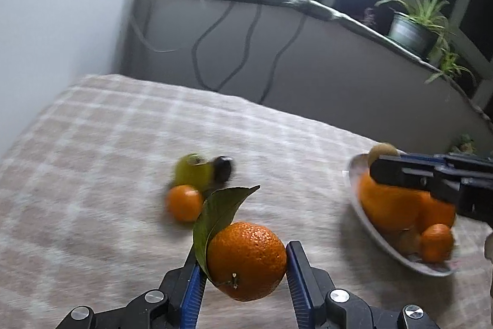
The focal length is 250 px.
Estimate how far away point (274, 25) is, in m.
0.506
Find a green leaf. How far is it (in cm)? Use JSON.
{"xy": [216, 217], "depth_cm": 10.8}
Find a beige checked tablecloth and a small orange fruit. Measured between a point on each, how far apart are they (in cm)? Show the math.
Beige checked tablecloth: at (66, 164), depth ≈ 18.2 cm
Small orange fruit: at (184, 202), depth ≈ 17.9 cm
Difference in the image plane ≈ 11.8 cm
Depth difference = 18.2 - 17.9 = 0.3 cm
Total distance = √(difference in the image plane² + depth difference²) = √(11.8² + 0.3²) = 11.8 cm
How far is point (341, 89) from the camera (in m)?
0.636
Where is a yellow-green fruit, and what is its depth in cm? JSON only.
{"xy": [194, 169], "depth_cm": 19.6}
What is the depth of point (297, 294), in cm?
8.8
